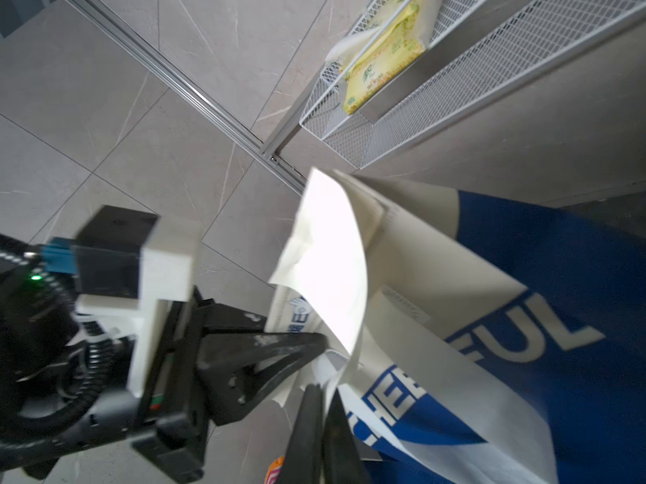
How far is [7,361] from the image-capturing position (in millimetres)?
145

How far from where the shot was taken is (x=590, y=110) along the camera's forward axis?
0.35 meters

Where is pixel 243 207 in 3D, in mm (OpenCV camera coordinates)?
(-215, -86, 736)

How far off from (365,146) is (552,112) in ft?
0.89

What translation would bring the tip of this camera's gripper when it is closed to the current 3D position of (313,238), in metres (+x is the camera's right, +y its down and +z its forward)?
(-0.006, -0.052, 0.027)

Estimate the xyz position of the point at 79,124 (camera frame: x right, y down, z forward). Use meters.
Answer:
(-0.518, -0.234, 0.584)

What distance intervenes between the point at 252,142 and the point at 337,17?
405mm

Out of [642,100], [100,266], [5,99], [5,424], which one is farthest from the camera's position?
[5,99]

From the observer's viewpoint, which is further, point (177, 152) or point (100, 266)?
point (177, 152)

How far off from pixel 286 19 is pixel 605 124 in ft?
1.58

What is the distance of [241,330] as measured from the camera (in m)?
0.18

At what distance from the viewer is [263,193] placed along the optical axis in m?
0.77

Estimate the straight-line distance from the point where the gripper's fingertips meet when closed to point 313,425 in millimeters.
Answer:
25

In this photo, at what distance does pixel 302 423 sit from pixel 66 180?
0.74 metres

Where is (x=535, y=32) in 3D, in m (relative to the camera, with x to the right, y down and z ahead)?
(0.214, -0.197, 0.270)

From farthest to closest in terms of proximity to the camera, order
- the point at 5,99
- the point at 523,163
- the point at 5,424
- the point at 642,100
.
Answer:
the point at 5,99
the point at 523,163
the point at 642,100
the point at 5,424

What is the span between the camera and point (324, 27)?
1.381 feet

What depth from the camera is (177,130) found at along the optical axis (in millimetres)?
674

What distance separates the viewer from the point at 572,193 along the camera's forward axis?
454 millimetres

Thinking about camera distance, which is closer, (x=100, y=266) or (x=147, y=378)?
(x=100, y=266)

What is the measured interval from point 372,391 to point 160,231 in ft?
0.43

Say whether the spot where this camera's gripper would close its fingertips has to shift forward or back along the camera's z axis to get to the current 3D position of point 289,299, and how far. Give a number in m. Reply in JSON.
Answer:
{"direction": "forward", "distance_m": 0.065}

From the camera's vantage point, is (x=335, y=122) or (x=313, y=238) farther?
(x=335, y=122)

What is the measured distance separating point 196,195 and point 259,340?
603 mm

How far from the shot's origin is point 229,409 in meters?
0.18

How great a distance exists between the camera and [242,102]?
2.139ft

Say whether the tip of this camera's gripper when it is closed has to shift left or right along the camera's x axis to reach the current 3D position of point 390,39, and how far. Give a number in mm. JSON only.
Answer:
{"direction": "right", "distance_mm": 69}
